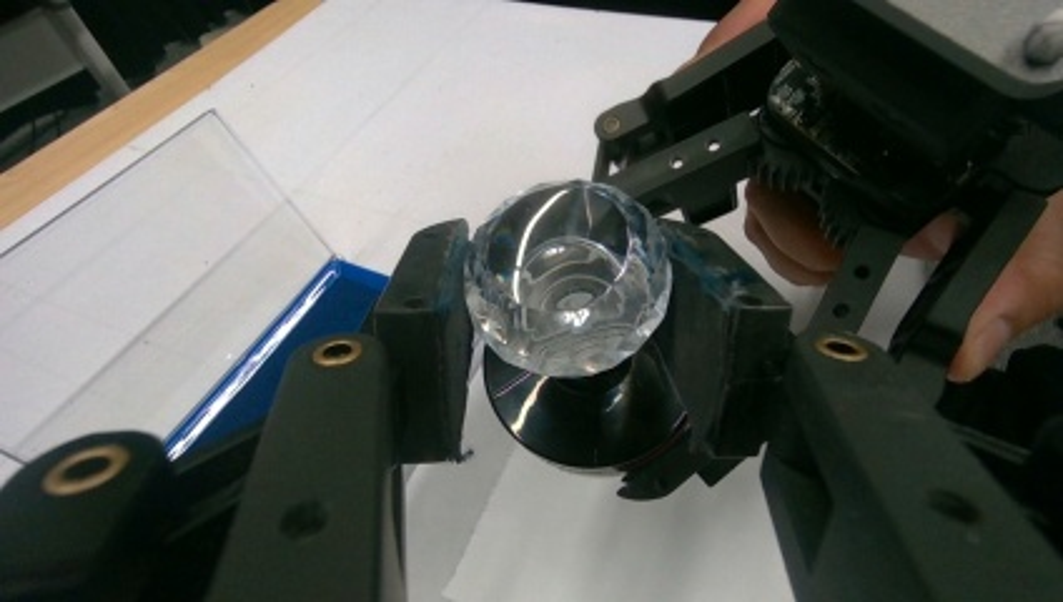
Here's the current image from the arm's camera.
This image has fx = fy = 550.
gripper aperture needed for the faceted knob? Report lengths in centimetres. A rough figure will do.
4
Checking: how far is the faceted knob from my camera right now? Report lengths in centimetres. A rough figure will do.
9
